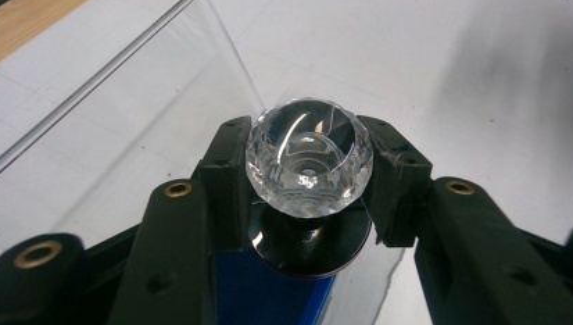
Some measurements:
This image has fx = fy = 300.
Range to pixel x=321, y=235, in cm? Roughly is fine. About 11 cm
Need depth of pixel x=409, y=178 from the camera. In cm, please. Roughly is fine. About 8 cm
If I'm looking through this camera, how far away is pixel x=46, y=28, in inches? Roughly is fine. About 11 in
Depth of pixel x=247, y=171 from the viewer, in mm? About 93 mm
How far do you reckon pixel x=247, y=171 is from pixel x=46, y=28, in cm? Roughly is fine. About 30 cm
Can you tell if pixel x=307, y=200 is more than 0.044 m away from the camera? Yes
